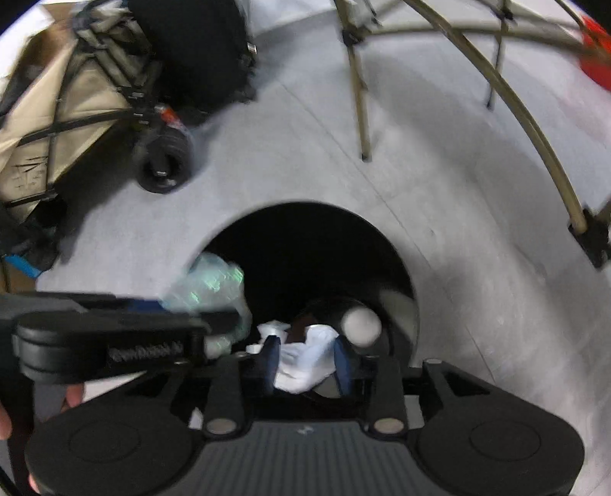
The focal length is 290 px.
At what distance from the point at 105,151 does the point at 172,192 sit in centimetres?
72.1

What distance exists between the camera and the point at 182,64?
627 mm

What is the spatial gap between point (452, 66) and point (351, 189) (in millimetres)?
613

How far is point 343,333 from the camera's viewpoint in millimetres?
433

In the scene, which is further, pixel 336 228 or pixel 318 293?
pixel 318 293

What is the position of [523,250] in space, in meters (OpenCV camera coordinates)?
(0.415, -0.005, 0.430)

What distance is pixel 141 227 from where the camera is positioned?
0.725m

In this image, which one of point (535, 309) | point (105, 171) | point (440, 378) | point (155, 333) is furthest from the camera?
point (105, 171)

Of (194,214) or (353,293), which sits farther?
(194,214)

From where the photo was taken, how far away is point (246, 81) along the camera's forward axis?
2.522 feet

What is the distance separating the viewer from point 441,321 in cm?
42.9

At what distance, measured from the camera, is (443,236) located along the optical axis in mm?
487

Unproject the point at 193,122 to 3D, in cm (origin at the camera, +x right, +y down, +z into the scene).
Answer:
(-37.3, -42.8, 84.4)

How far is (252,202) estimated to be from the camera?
2.092 ft

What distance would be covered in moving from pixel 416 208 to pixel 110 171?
1.116 metres

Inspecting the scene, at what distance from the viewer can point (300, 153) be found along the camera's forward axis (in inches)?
26.09

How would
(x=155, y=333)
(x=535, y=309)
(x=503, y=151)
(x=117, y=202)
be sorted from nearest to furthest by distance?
1. (x=155, y=333)
2. (x=535, y=309)
3. (x=503, y=151)
4. (x=117, y=202)

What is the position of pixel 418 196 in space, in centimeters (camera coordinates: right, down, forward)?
(22.5, -10.6, 53.5)

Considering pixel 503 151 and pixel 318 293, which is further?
pixel 503 151

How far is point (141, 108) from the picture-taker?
520mm

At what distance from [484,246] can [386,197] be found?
0.217 metres

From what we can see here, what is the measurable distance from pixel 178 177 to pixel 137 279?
29.1cm

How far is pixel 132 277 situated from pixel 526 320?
0.897 metres
